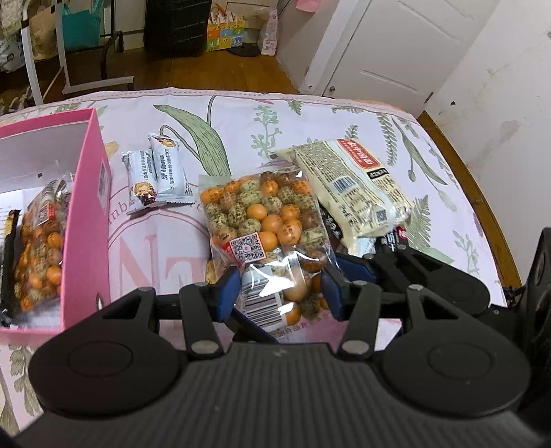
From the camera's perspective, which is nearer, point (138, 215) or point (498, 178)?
point (138, 215)

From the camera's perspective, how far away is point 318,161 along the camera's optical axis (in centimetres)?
31.8

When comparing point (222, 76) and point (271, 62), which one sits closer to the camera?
point (222, 76)

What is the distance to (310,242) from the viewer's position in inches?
6.70

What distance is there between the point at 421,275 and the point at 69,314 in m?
0.22

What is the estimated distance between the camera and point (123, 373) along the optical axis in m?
0.04

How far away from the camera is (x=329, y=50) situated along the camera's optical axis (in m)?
1.10

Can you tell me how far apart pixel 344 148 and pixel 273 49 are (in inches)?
59.29

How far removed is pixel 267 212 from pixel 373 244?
6.18 inches

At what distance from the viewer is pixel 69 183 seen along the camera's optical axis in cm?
22.4

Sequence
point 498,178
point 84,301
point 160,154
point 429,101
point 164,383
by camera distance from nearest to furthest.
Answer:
point 164,383
point 84,301
point 160,154
point 498,178
point 429,101

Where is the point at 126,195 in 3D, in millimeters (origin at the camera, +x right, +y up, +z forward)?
(-180, 20, 267)

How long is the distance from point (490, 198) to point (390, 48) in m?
1.09

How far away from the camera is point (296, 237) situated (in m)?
0.17

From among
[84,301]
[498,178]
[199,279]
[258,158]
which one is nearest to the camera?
[84,301]

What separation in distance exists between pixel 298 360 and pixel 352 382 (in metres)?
0.01

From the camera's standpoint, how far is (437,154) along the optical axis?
20.52 inches

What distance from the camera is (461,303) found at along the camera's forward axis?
0.362 feet

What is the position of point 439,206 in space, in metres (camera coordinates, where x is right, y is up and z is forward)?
(0.297, 0.010, 0.407)

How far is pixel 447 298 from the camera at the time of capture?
117 mm

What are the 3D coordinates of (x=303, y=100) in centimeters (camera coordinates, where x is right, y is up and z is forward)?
(4.9, 22.2, 47.6)

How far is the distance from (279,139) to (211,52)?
137.9cm

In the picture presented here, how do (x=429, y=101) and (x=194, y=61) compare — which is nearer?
(x=194, y=61)
